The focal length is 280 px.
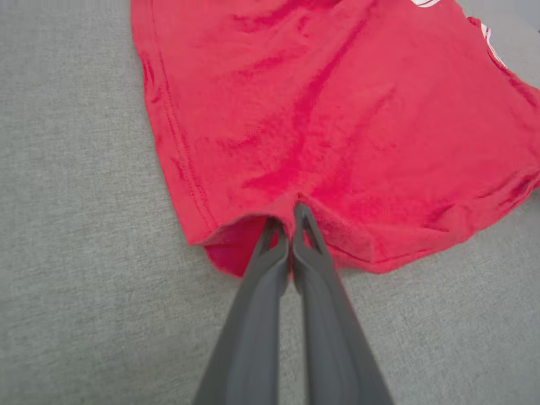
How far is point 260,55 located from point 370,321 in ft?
0.694

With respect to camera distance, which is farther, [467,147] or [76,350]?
[467,147]

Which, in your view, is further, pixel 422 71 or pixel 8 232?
pixel 422 71

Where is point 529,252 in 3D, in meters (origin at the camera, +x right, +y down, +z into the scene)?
(0.216, 0.042, 0.204)

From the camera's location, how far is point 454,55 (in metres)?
0.281

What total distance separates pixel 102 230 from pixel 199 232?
0.050 meters

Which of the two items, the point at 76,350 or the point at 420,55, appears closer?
the point at 76,350

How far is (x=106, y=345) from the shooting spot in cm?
13.9

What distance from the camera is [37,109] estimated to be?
176 millimetres

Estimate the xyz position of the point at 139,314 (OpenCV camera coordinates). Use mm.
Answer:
(-66, 56, 145)

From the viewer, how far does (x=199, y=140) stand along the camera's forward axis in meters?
0.181

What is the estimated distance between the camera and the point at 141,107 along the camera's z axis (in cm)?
18.7

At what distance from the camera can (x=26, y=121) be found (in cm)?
17.2

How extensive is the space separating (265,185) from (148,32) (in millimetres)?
155

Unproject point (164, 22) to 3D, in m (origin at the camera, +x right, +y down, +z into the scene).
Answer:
(-0.085, -0.145, 0.222)

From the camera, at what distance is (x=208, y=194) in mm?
167

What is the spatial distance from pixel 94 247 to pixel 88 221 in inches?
0.58

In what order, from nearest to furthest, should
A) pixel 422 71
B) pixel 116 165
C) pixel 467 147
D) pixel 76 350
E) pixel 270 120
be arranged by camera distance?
1. pixel 76 350
2. pixel 116 165
3. pixel 270 120
4. pixel 467 147
5. pixel 422 71

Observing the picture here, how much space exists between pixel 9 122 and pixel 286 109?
17.2 cm

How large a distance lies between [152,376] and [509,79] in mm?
436

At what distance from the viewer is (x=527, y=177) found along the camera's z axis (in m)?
0.221

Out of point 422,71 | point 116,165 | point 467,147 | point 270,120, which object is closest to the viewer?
point 116,165

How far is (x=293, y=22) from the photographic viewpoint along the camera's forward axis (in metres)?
0.241
